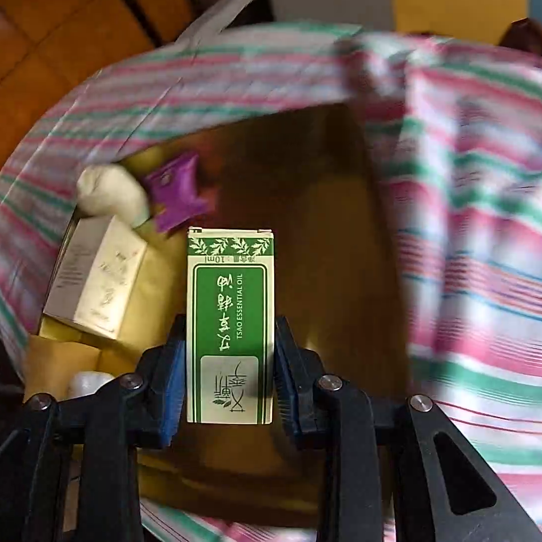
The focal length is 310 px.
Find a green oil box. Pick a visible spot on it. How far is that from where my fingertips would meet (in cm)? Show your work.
Where the fingertips would meet: pixel (231, 327), depth ~ 12.9 cm
Green oil box: pixel (230, 323), depth ~ 10.1 cm
Forward = object depth - fingertip depth = 10.1 - 12.9 = -2.8 cm
Right of the fingertips ~ 0.0 cm
Down from the fingertips ~ -0.9 cm
Distance = sqrt(forward**2 + right**2 + down**2) = sqrt((-2.8)**2 + 0.0**2 + (-0.9)**2) = 2.9 cm
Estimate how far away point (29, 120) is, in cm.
71.7
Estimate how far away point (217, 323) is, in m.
0.10
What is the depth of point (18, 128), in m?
0.69
